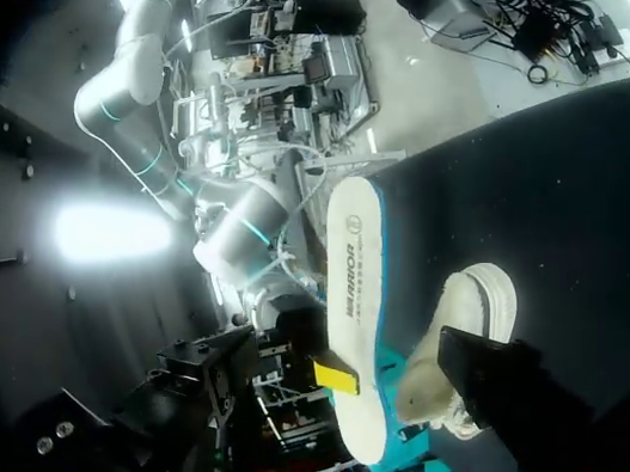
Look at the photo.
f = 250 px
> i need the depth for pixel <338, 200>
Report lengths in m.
0.180 meters
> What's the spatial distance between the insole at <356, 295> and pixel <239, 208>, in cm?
29.3 centimeters
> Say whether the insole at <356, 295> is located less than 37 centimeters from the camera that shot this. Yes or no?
yes
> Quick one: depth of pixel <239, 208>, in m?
0.401 meters
